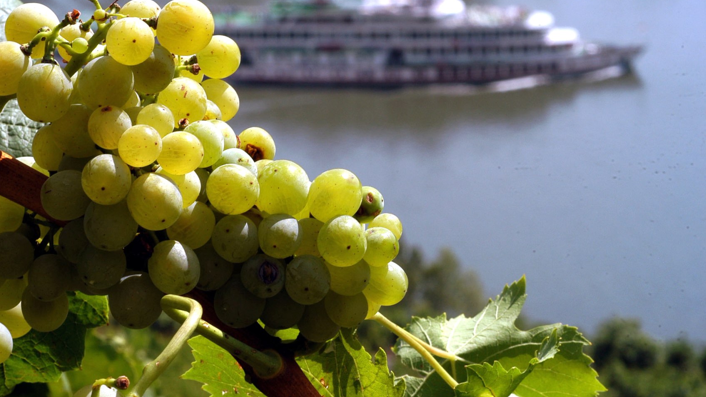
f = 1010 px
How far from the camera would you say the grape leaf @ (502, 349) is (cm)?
32.7
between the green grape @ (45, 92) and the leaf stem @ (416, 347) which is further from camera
leaf stem
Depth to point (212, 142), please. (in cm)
24.5
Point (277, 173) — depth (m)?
0.246
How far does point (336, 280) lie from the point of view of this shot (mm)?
247
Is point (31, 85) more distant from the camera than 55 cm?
no
